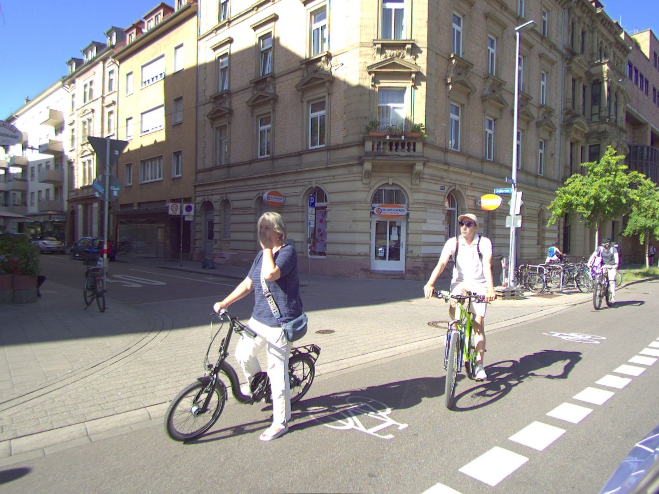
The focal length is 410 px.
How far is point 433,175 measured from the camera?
1652 centimetres

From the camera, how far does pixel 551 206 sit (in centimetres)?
2126

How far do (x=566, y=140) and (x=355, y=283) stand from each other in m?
18.8

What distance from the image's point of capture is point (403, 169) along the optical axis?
16.2 m

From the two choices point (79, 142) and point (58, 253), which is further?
point (79, 142)

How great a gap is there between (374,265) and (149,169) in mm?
18945

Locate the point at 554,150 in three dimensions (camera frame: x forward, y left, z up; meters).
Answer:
(24.17, -13.14, 5.43)

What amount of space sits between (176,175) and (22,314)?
62.6 feet

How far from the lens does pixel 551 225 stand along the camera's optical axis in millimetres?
24100

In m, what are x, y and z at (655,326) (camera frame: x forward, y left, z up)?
(8.06, -6.31, -1.47)

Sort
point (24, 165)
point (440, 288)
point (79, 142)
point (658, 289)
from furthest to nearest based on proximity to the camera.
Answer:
point (24, 165) → point (79, 142) → point (658, 289) → point (440, 288)

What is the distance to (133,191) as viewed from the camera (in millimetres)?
28923

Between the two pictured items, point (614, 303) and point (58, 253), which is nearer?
point (614, 303)

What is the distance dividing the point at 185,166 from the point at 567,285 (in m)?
20.6

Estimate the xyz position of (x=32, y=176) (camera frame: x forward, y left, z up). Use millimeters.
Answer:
(45794, 33839, 7710)

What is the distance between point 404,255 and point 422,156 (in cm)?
386

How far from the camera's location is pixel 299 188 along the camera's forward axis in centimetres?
1830

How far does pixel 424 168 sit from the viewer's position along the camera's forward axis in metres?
16.0

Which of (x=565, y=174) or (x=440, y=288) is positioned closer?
(x=440, y=288)

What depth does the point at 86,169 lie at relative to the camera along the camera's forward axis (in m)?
34.2

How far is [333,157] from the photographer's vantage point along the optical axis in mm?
17055

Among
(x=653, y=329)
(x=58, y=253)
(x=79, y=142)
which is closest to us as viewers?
(x=653, y=329)

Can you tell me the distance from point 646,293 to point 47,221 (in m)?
53.6
